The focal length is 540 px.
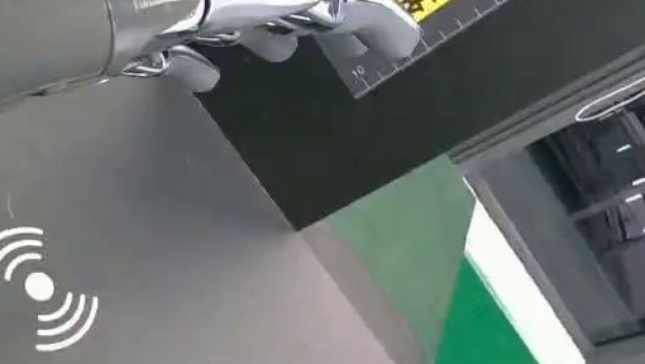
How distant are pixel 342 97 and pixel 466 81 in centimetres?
6.7

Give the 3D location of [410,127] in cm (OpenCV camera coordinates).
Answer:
(4.7, -2.9, 29.7)

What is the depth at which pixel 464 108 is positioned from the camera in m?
0.28

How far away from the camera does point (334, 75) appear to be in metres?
0.30

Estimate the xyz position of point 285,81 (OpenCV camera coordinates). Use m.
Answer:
(-0.022, -0.058, 0.313)

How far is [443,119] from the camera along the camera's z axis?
0.29 meters

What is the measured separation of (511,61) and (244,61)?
146 mm

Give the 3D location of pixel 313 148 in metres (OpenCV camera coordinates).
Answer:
(-0.006, -0.020, 0.324)

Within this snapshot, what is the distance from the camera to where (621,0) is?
24.1 cm

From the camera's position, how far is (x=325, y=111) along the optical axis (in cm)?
31.2

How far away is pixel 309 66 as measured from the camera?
0.30 meters

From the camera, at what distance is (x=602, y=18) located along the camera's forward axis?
24.6 centimetres

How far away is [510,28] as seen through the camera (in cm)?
26.0

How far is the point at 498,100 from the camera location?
275 mm
